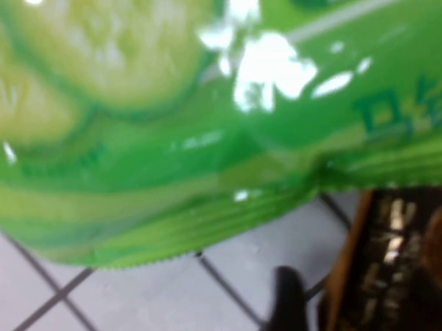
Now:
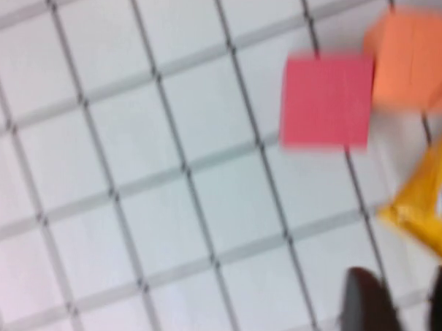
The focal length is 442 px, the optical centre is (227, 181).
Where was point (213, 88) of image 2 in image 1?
out of view
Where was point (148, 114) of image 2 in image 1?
out of view
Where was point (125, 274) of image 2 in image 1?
out of view
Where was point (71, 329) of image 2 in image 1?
out of view
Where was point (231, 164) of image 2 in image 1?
out of view
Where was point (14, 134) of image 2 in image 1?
out of view
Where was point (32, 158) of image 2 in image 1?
out of view
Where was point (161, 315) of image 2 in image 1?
out of view
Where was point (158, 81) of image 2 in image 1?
out of view
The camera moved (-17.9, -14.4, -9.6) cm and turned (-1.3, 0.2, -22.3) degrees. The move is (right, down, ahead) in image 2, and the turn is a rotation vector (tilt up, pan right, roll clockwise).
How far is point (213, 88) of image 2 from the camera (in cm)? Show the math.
Same point in image 1: out of view, so can't triangulate
Depth ≈ 22.2 cm
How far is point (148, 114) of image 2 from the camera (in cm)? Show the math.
Same point in image 1: out of view, so can't triangulate
Depth ≈ 22.5 cm
